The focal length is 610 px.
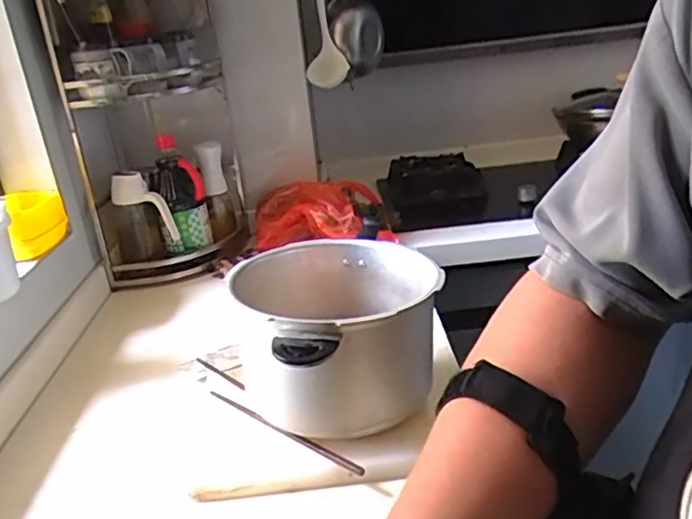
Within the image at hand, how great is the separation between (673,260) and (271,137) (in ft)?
3.923

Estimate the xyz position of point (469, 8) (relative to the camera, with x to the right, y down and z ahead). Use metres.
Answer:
(0.351, -0.715, 1.743)

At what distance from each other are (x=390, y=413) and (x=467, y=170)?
0.949 m

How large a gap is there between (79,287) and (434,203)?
0.799 meters

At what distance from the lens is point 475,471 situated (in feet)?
0.978

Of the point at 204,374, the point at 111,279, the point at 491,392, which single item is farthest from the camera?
the point at 111,279

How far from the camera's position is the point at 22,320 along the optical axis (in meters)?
0.873

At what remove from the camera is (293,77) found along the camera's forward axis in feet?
4.553

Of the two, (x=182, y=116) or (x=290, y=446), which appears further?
(x=182, y=116)

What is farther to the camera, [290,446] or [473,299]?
[473,299]

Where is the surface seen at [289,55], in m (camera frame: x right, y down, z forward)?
(-0.125, -0.455, 1.359)

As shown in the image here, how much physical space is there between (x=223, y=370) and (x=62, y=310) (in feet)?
1.100

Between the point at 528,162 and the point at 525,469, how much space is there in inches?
56.41

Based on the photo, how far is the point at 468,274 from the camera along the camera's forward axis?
1.231m

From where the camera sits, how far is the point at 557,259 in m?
0.353

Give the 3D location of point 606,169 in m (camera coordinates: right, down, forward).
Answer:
(0.142, -0.049, 0.333)

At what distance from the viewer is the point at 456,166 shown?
4.799 feet

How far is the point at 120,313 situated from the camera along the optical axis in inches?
42.82

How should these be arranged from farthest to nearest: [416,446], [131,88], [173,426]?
[131,88] > [173,426] > [416,446]

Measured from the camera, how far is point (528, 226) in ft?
4.099

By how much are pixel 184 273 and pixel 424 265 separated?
23.95 inches

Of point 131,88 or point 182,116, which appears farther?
point 182,116

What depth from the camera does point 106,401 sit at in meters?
0.817
